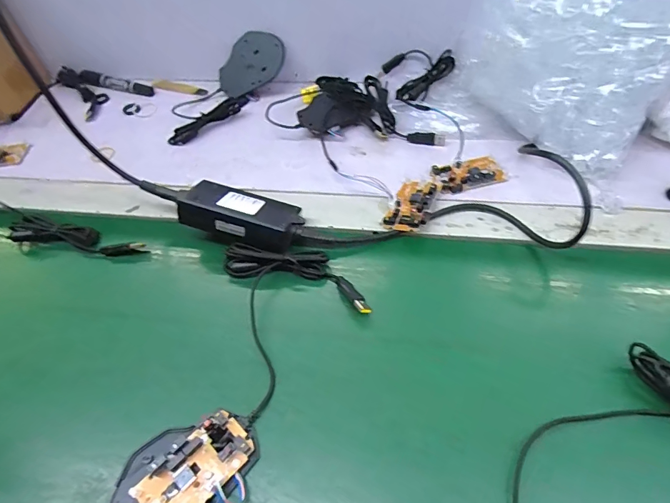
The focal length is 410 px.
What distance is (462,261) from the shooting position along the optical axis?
17.36 inches

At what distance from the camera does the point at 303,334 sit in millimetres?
367

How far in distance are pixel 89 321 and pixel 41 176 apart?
323mm

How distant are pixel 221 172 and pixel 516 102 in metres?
0.353

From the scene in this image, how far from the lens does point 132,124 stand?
0.588 metres

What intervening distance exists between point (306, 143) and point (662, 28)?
1.215 feet

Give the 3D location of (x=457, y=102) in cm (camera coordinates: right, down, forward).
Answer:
(16.1, -19.5, 53.9)

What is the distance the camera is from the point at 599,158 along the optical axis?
0.423m

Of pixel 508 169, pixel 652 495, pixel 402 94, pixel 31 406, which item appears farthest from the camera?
pixel 402 94

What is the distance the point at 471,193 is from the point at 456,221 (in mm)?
45

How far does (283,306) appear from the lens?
393 millimetres

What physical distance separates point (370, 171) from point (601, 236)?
0.810 feet

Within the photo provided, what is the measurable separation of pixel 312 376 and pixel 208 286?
0.142m

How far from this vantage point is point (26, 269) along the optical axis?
17.75 inches

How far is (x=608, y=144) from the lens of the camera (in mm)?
415

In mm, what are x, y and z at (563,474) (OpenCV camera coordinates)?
(155, 152, 280)

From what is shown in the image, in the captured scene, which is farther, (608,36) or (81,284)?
(81,284)

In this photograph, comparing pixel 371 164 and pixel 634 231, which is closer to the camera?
pixel 634 231

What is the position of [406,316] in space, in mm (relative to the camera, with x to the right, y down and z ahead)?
(66, 60, 379)

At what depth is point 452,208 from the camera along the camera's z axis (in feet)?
1.440

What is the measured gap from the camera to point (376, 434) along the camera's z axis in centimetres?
31.3

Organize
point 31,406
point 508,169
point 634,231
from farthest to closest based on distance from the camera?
point 508,169 > point 634,231 > point 31,406

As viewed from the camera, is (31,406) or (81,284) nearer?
(31,406)
